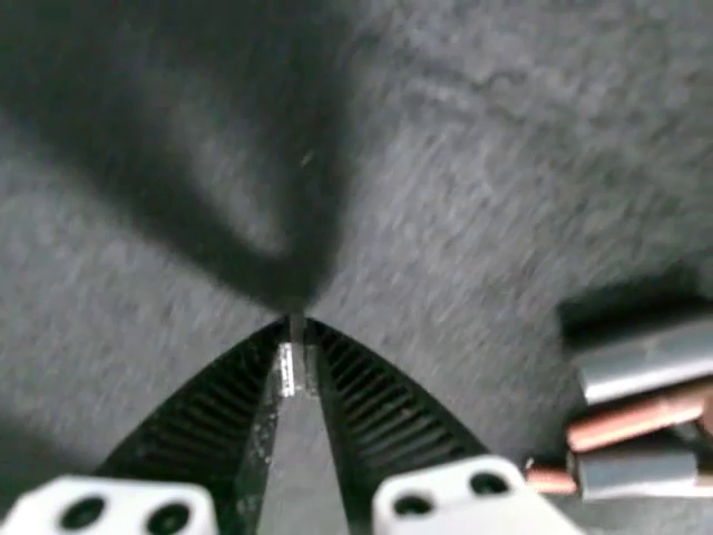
I need to know if the point at (386, 171) is closer than 0.19 metres to the camera.
a) No b) Yes
b)
Which is closest to the camera between the point at (557, 123) and the point at (50, 494)?
a) the point at (50, 494) b) the point at (557, 123)
a)
Camera-wise, the point at (504, 61) or the point at (553, 294), which is closer?
a) the point at (504, 61) b) the point at (553, 294)
a)
Depth estimate for the point at (94, 51), please.
a) 0.065 metres b) 0.094 metres c) 0.044 metres d) 0.137 metres
b)
Can you measure the point at (94, 51) to the point at (504, 61)?
a) 0.124 metres b) 0.044 metres c) 0.074 metres d) 0.207 metres
c)
